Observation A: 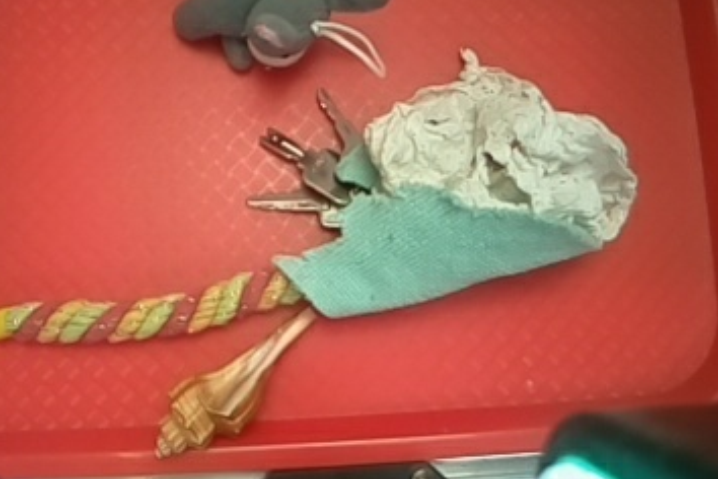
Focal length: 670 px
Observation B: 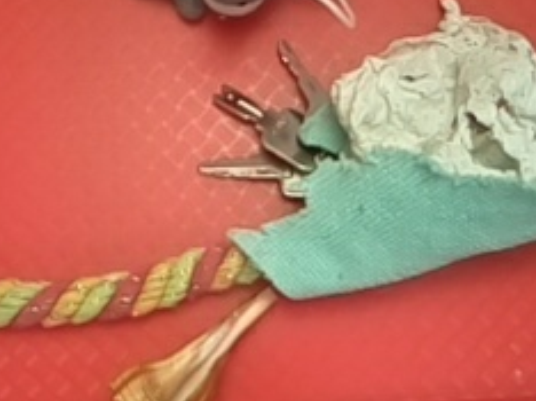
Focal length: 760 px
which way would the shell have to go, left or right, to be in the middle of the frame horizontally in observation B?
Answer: right
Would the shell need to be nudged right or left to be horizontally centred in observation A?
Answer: right
